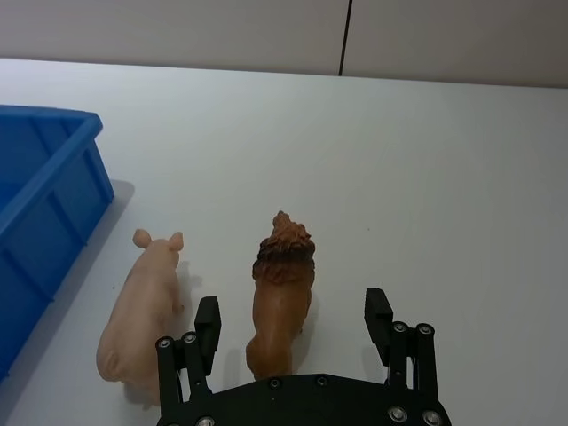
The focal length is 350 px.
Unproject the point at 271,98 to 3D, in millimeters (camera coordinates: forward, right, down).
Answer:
(429, -14, -142)

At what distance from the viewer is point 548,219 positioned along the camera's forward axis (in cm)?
29.8

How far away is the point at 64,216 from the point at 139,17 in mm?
335

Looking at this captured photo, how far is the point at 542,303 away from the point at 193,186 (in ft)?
0.93

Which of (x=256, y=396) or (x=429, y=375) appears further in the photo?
(x=429, y=375)

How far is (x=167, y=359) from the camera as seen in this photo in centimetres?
14.0

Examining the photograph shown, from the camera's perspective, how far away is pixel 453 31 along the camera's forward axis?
436mm

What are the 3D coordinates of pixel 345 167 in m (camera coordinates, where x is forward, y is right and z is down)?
(0.341, 0.061, -0.045)

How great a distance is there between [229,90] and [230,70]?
69 mm

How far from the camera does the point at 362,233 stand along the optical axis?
28.1 cm

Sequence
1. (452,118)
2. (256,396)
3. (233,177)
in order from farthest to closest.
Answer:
(452,118) → (233,177) → (256,396)

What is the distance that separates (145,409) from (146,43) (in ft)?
1.49

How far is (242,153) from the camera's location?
0.35 meters

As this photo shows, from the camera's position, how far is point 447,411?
0.615 ft

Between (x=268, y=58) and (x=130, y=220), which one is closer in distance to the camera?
(x=130, y=220)

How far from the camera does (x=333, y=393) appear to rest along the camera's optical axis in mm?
107

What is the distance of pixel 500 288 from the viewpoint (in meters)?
0.25

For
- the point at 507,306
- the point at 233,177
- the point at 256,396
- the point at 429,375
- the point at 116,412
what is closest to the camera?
the point at 256,396

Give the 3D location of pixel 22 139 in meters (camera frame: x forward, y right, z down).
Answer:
(0.266, -0.200, -0.057)

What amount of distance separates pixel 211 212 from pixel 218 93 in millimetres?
203

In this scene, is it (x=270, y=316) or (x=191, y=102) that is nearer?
(x=270, y=316)

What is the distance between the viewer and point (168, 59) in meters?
0.48

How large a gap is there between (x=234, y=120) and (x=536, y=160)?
12.73 inches
